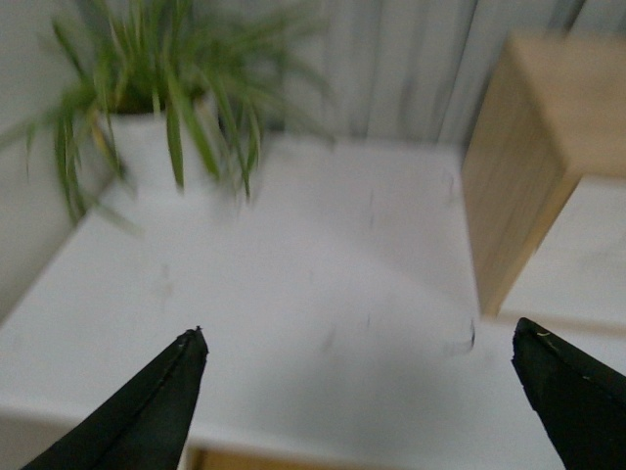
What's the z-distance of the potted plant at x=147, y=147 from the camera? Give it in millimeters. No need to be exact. about 479 millimetres
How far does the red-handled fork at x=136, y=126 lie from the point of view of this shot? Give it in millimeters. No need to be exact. can't see any red-handled fork
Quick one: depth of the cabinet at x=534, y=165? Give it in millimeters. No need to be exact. about 325 millimetres
